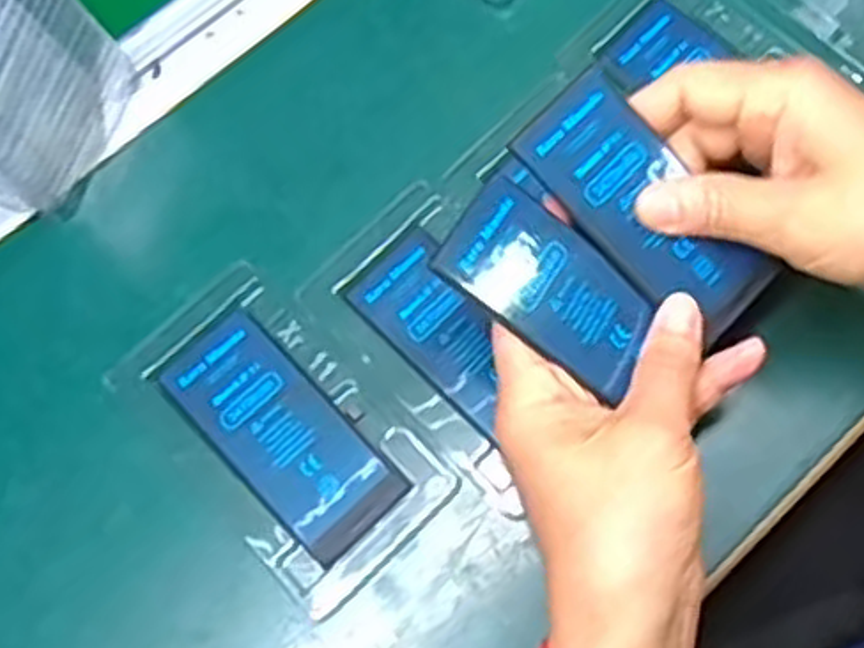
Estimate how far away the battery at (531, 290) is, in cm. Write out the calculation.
Edges: (461, 216), (637, 359)
Physical size ≈ 7.8 cm
Size in pixels = sqrt((637 - 461)^2 + (359 - 216)^2) = 227 px
Focal length ≈ 1050 px
Depth = focal length * physical size / size in pixels = 1050 * 7.8 / 227 = 36.1 cm
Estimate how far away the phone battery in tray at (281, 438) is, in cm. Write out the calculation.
Edges: (190, 340), (369, 531)
Physical size ≈ 10.2 cm
Size in pixels = sqrt((369 - 190)^2 + (531 - 340)^2) = 262 px
Depth = focal length * physical size / size in pixels = 1050 * 10.2 / 262 = 40.9 cm
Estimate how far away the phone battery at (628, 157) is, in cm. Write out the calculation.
Edges: (550, 104), (743, 313)
Physical size ≈ 10.0 cm
Size in pixels = sqrt((743 - 550)^2 + (313 - 104)^2) = 284 px
Depth = focal length * physical size / size in pixels = 1050 * 10.0 / 284 = 37.0 cm
